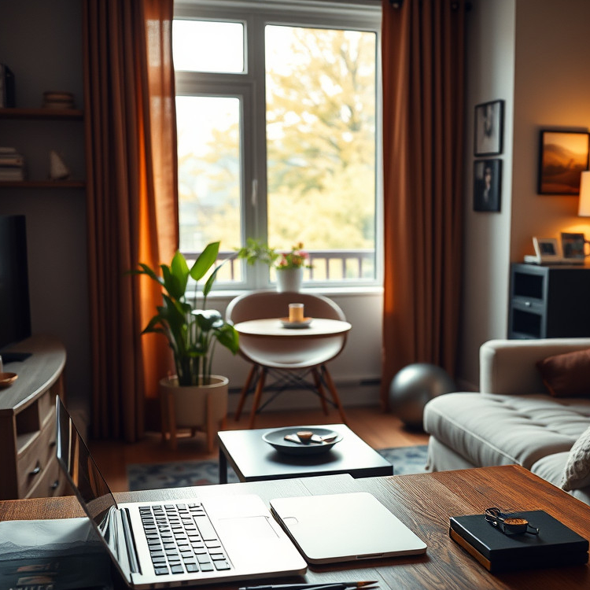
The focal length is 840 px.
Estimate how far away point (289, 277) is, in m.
4.852
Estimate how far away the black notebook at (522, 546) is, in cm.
122.4
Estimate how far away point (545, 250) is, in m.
4.527
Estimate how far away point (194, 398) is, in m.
4.340
